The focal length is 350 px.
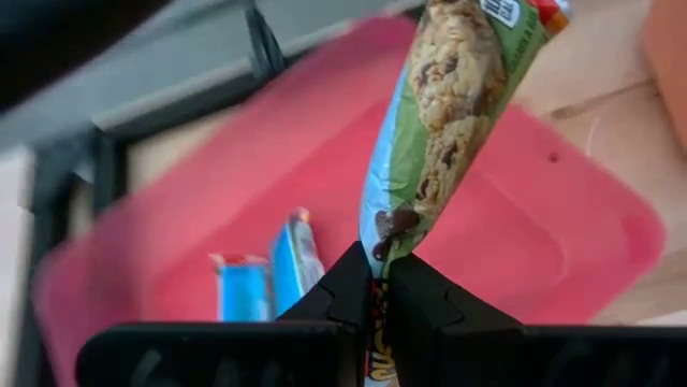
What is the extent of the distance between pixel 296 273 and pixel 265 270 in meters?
0.027

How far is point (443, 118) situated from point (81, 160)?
1.029 ft

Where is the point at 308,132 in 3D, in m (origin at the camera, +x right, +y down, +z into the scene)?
(-0.028, -0.049, 0.263)

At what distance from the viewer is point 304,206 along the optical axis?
246mm

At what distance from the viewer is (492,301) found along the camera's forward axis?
19.8cm

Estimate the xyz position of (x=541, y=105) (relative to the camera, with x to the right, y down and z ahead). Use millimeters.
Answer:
(135, -63, 239)

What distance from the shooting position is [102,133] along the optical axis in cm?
29.0

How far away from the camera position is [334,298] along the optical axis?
2.70 inches

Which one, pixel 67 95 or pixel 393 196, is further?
pixel 67 95

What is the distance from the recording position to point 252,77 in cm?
28.6

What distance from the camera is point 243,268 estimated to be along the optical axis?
0.728ft

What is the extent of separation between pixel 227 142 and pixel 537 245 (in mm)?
226

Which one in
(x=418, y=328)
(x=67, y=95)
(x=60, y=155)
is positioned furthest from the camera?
(x=67, y=95)

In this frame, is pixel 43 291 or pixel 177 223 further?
pixel 177 223

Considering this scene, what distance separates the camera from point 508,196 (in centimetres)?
21.7

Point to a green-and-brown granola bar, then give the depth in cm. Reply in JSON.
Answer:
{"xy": [451, 118], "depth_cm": 7.4}

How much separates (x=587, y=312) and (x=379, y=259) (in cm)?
16.8

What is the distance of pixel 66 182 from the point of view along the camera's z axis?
277 millimetres
